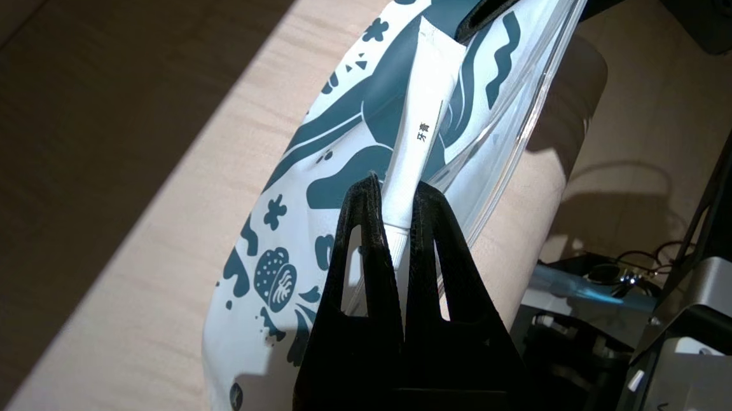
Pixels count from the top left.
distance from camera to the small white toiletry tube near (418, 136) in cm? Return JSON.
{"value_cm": 11.7}

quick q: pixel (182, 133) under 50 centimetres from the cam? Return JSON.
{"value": true}

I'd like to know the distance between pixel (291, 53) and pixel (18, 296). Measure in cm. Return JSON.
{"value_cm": 20.5}

